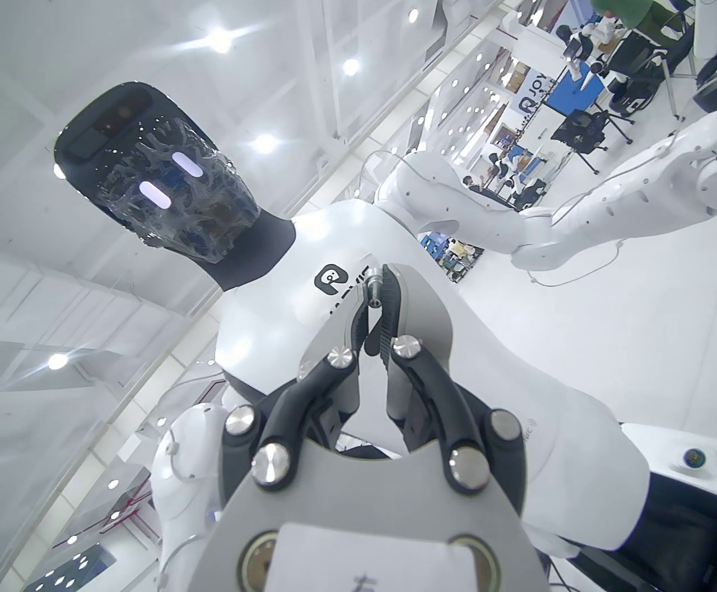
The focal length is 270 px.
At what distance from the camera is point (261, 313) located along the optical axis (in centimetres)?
29.8

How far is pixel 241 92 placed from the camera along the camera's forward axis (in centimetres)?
280.2

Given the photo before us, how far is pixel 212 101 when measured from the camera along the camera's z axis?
265.9 cm

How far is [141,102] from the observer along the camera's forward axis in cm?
27.8

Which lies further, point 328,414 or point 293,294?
point 293,294

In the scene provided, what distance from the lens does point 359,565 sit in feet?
0.141

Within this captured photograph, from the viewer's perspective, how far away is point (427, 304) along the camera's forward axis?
0.104m

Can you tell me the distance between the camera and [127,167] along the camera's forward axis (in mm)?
276

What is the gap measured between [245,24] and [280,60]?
51.5 cm

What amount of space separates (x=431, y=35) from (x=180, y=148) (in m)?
5.576

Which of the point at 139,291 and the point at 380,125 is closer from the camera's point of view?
the point at 139,291

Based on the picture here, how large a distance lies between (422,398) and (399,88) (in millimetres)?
5520

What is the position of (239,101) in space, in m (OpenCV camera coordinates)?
(-1.409, -1.986, 2.854)

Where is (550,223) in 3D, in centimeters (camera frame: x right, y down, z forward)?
(33.2, -10.4, 48.3)

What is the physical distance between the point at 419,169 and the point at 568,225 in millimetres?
271

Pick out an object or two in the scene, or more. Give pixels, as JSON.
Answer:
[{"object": "small metal bolt", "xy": [374, 287]}]

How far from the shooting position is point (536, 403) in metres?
0.348

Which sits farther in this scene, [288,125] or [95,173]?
[288,125]
